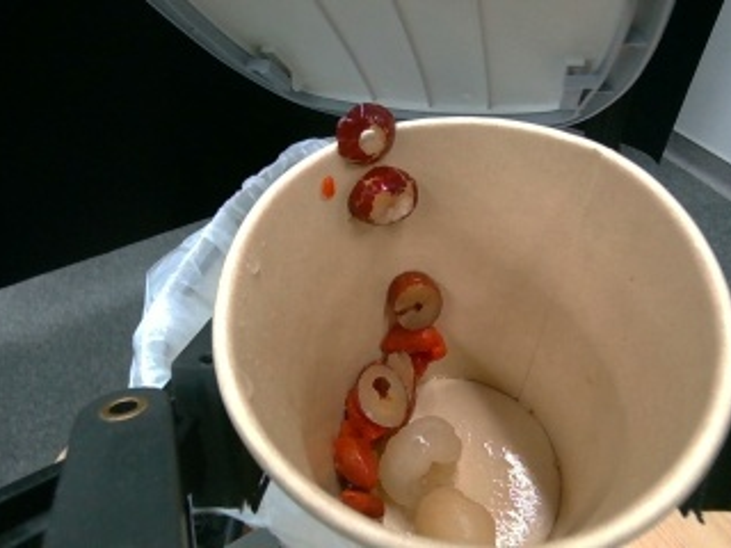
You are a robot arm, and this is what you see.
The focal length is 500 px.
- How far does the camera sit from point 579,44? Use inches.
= 7.4
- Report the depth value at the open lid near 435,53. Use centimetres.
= 22.2
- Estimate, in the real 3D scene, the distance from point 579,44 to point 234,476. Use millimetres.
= 195
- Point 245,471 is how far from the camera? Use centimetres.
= 7.9
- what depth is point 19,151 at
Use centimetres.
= 119.1
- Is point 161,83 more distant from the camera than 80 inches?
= no
